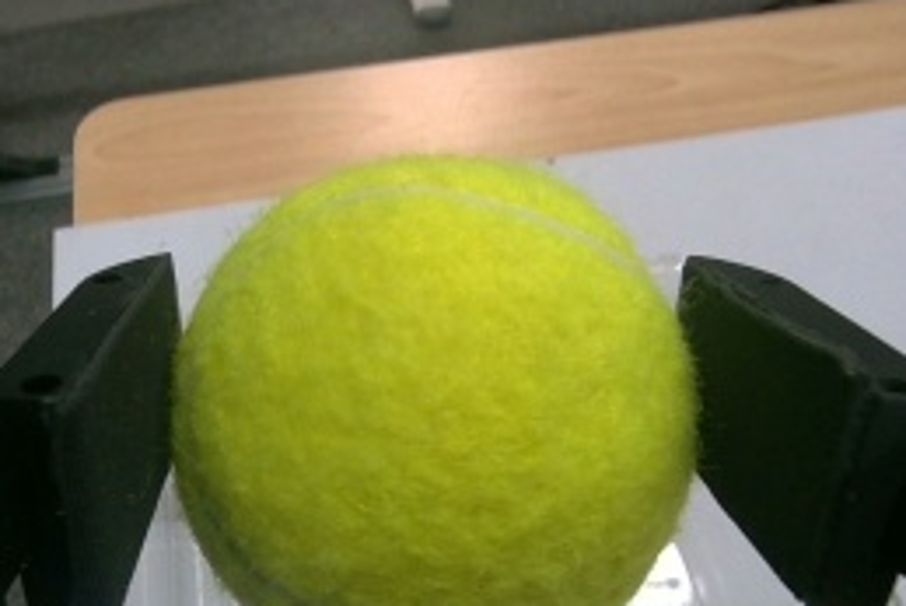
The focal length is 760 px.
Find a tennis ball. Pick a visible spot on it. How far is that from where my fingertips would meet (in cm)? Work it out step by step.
Where the fingertips would meet: pixel (410, 342), depth ≈ 10.8 cm
Tennis ball: pixel (435, 394), depth ≈ 8.4 cm
Forward = object depth - fingertip depth = 8.4 - 10.8 = -2.4 cm
Right of the fingertips ≈ 0.2 cm
Down from the fingertips ≈ 0.7 cm
Total distance = sqrt(forward^2 + right^2 + down^2) = sqrt((-2.4)^2 + 0.2^2 + 0.7^2) = 2.5 cm
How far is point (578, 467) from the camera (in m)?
0.086
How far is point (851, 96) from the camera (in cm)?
37.2
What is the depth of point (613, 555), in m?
0.091
